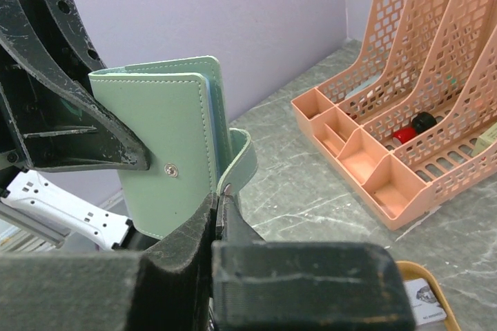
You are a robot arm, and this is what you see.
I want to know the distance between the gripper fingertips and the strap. 2.1 centimetres.
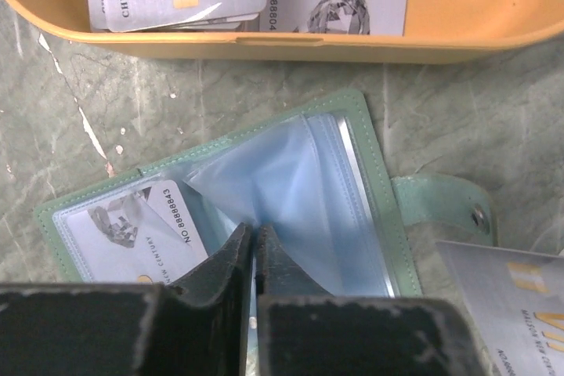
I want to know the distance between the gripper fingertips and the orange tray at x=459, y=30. 11.1 centimetres.
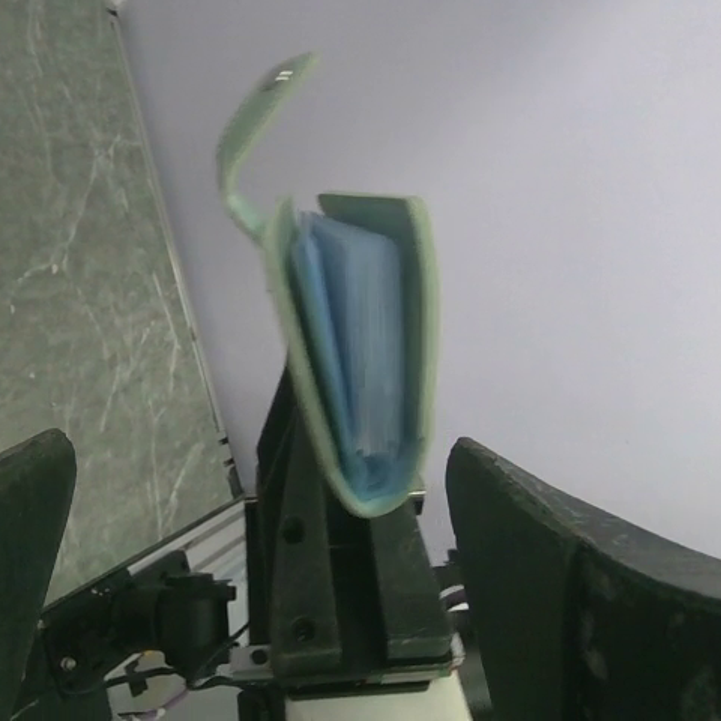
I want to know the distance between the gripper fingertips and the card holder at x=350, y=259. 4.6 centimetres.
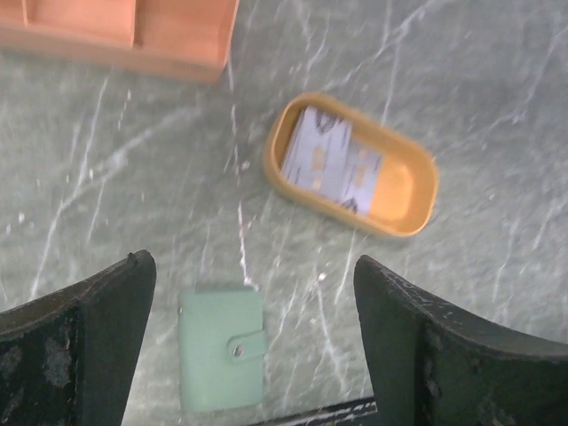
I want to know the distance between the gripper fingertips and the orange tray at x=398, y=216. 32.9 centimetres.
